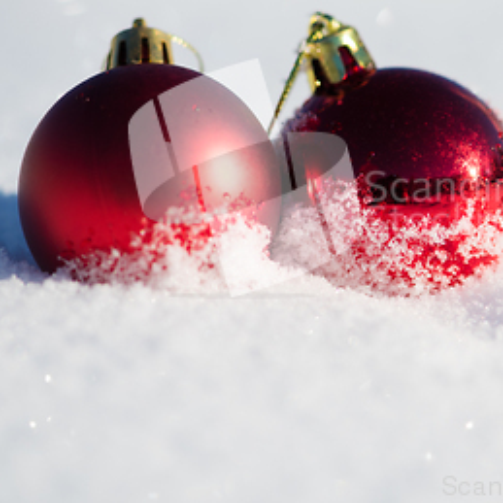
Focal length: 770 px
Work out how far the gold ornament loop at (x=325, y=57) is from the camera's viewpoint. 17.8 cm
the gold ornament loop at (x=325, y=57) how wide 1.3 cm
